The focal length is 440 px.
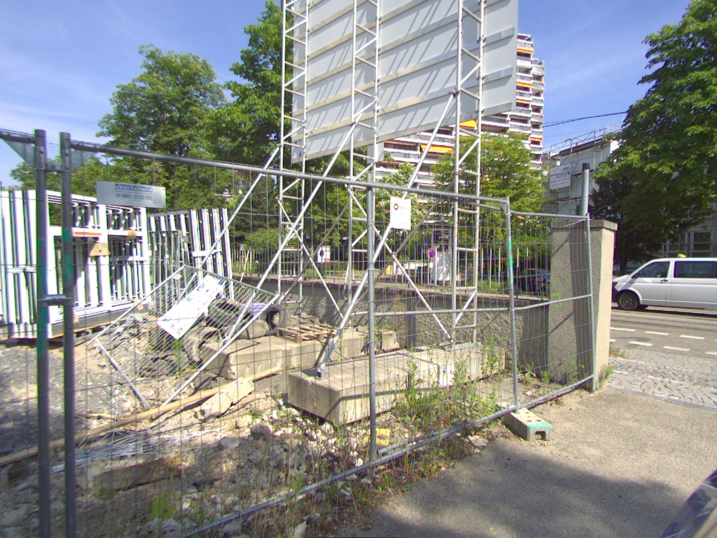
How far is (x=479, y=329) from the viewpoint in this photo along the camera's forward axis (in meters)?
6.41

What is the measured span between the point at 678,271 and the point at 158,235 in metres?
16.6

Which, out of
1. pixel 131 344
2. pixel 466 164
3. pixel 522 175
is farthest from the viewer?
pixel 522 175

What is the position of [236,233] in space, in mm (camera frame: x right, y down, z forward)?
(-17201, -4779, 62578)

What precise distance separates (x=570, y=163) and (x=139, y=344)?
1579 inches

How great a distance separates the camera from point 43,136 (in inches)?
74.4

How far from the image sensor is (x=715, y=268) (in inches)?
581

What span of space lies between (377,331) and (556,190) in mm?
40633

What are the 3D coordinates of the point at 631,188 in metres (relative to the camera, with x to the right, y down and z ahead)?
(16.20, -4.61, 26.42)

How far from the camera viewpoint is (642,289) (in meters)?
16.2

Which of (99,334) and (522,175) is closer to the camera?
(99,334)

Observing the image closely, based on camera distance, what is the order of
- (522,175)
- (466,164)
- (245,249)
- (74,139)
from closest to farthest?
(74,139) < (466,164) < (245,249) < (522,175)

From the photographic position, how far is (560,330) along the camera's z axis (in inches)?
215

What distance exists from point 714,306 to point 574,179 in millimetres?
27667

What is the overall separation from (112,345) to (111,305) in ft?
5.84

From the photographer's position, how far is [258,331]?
20.7ft

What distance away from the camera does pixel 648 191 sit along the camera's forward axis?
2222cm

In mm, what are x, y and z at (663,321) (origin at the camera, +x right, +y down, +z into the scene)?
(8798, 1451, 12846)

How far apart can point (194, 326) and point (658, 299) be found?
16.2 m

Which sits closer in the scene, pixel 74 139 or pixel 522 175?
pixel 74 139

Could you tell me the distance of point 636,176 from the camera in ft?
77.6

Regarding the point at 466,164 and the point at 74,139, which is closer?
the point at 74,139

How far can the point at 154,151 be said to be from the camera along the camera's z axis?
2128 mm
